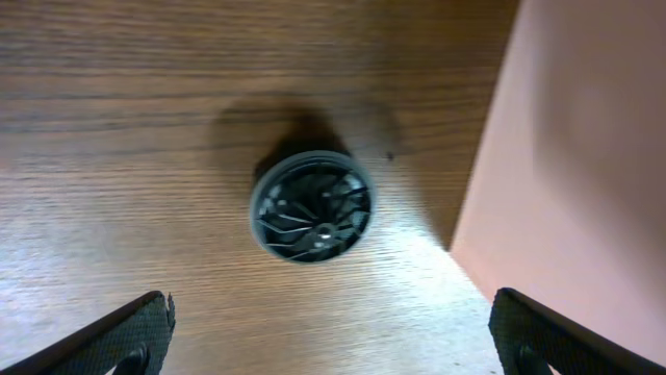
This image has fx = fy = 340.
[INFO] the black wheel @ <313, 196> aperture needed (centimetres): 5.1
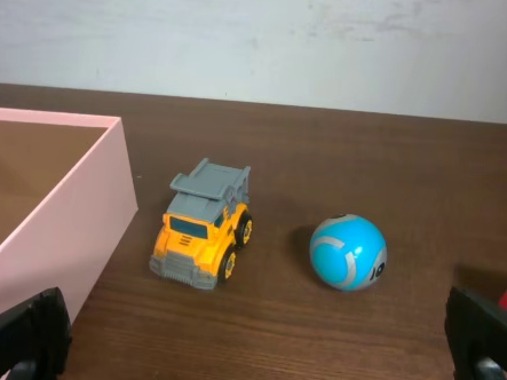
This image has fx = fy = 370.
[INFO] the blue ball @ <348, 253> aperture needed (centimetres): 5.7
